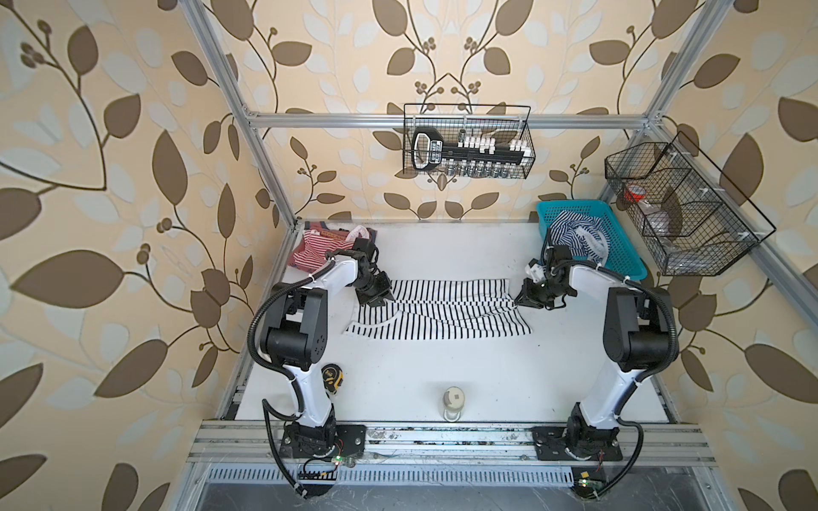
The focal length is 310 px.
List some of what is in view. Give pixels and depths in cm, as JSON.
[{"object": "small white jar", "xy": [453, 397], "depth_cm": 72.2}, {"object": "aluminium front rail", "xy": [238, 458], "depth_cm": 73.9}, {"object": "black tool set in basket", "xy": [470, 155], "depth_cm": 85.0}]
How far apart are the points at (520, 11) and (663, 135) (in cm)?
51.7
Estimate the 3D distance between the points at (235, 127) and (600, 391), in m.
1.144
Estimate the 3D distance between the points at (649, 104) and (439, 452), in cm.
110.2
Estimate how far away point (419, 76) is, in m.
0.849
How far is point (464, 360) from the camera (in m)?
0.914
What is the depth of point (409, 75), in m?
0.847
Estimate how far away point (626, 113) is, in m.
0.926
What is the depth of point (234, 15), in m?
0.754
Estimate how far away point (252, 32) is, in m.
0.780
